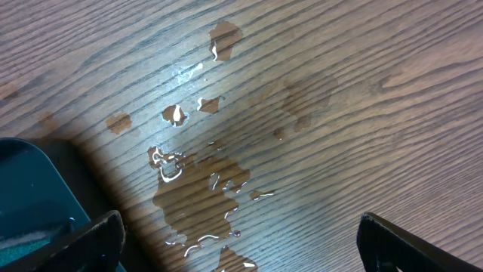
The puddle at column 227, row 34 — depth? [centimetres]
18.8 centimetres
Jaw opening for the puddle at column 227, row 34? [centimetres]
2.0 centimetres
